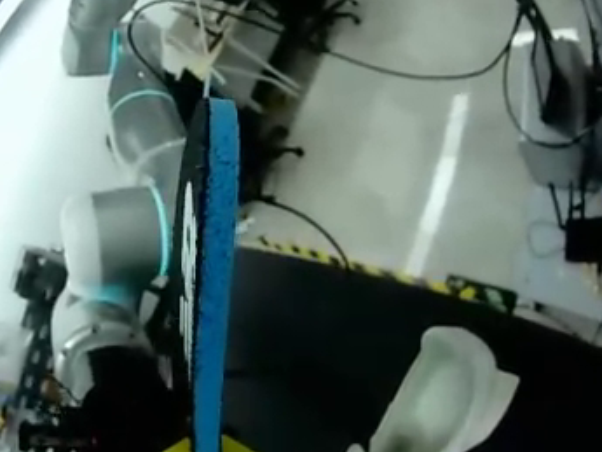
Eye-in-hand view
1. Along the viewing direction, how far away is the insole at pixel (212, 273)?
It's about 0.07 m away.
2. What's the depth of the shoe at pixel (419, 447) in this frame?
I'd say 0.28 m.
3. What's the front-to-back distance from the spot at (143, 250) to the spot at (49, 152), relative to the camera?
The gap is 2.04 m.
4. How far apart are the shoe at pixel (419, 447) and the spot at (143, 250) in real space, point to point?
roughly 0.32 m
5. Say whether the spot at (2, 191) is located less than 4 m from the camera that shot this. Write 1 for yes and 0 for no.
1
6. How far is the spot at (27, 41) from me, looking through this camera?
I'd estimate 2.18 m.
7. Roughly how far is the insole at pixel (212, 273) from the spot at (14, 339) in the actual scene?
Looks like 2.91 m.
